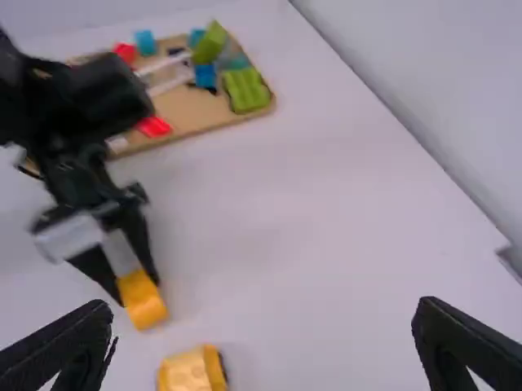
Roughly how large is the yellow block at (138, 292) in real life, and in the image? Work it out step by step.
Real size ≈ 5.6 cm
Opposite edges: (129, 274), (153, 324)
Apparent size = √((153 - 129)² + (324 - 274)²) = 55 px
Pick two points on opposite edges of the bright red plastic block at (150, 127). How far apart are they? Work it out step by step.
Real size ≈ 4.4 cm
Opposite edges: (139, 130), (168, 123)
Apparent size = √((168 - 139)² + (130 - 123)²) = 30 px
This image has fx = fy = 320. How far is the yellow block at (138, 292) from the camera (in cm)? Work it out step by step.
Distance = focal length × real size / apparent size = 320 × 5.6 / 55 = 32.6 cm
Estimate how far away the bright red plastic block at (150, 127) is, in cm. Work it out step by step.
Distance = focal length × real size / apparent size = 320 × 4.4 / 30 = 46.9 cm
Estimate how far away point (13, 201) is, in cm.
41.4
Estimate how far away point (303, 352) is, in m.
0.316
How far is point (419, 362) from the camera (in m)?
0.310
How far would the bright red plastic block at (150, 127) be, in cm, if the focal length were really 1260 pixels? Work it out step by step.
Distance = focal length × real size / apparent size = 1260 × 4.4 / 30 = 184.8 cm
